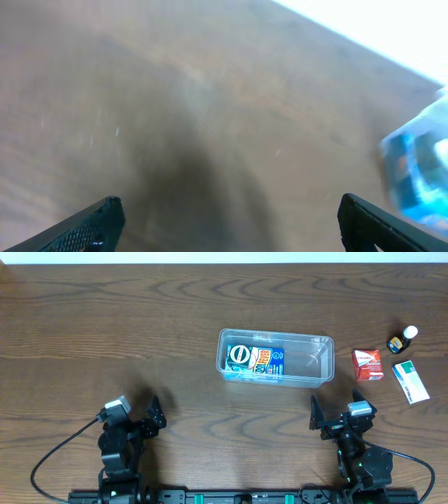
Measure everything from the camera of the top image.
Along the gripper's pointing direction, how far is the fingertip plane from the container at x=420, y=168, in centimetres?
Roughly 13.2 centimetres
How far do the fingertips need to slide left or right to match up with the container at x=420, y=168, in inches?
8.4 inches right
